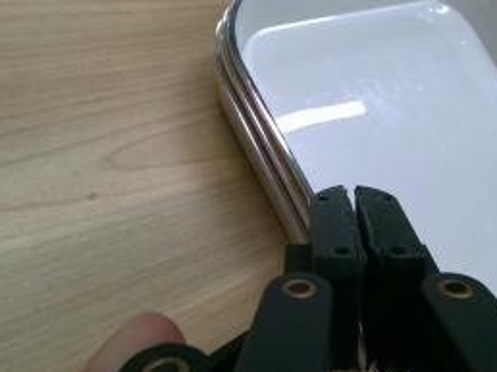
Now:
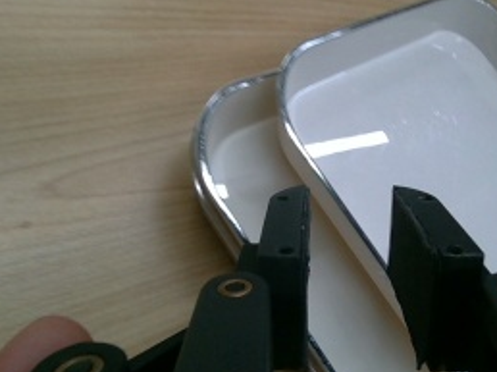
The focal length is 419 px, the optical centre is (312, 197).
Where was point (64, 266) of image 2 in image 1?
[131, 234]
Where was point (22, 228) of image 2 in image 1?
[89, 199]
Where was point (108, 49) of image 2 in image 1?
[146, 21]
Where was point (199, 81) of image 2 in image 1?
hidden
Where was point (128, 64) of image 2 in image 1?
[166, 36]
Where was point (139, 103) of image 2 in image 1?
[181, 74]
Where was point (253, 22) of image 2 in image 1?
out of view
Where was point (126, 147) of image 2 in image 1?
[173, 119]
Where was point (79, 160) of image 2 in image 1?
[133, 133]
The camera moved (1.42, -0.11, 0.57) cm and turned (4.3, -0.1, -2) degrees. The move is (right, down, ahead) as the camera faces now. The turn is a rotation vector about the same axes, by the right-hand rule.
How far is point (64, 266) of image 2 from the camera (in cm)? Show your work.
Same point in image 1: (131, 234)
Lens distortion: small
Without the rotation = (131, 234) rotated by (-4.3, 0.1, 2) degrees = (129, 260)
Parallax in x = 129 - 64 = 65 px
Pixels from centre = 129 - 312 = -183 px
Depth = (focal length · move right - pixels from centre · move ahead) / parallax = (419 · 1.42 - (-183) · 0.57) / 65 = (594.98 - (-104.31)) / 65 = 699.29 / 65 = 10.8 cm
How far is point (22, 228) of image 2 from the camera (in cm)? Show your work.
Same point in image 1: (89, 199)
Lens distortion: small
Without the rotation = (89, 199) rotated by (-4.3, 0.1, 2) degrees = (89, 223)
Parallax in x = 89 - 22 = 67 px
Pixels from centre = 89 - 312 = -223 px
Depth = (focal length · move right - pixels from centre · move ahead) / parallax = (419 · 1.42 - (-223) · 0.57) / 67 = (594.98 - (-127.11)) / 67 = 722.09 / 67 = 10.8 cm
